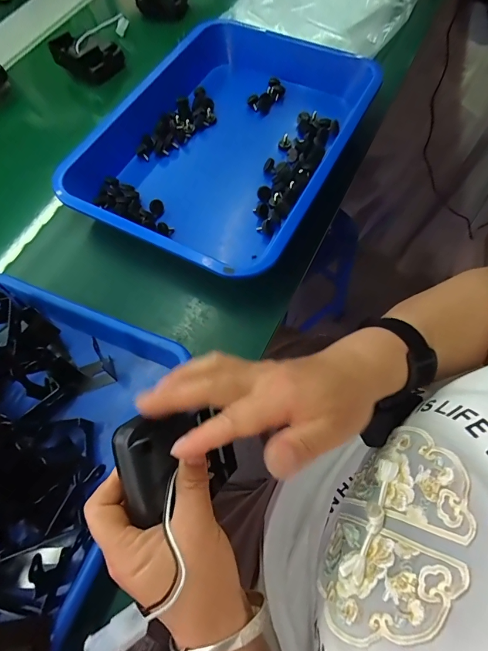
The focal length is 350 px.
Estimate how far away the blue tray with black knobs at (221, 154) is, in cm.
43.4
